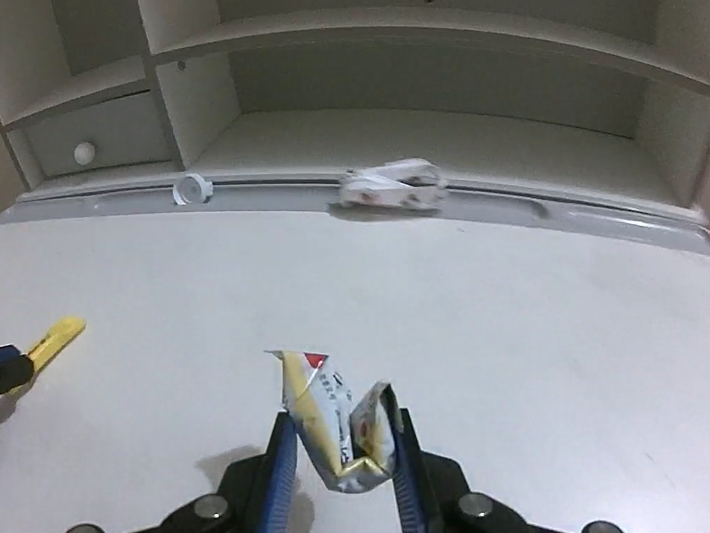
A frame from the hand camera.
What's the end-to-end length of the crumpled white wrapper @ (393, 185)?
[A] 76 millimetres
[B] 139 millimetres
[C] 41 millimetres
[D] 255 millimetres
A
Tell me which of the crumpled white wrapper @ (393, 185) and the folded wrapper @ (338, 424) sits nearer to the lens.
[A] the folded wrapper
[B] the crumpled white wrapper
A
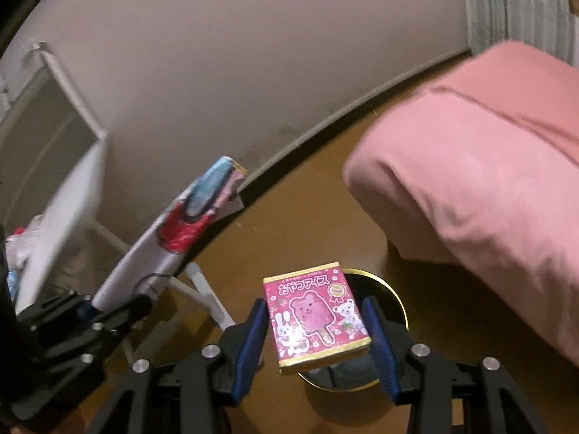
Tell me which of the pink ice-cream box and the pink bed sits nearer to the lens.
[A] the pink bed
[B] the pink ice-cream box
B
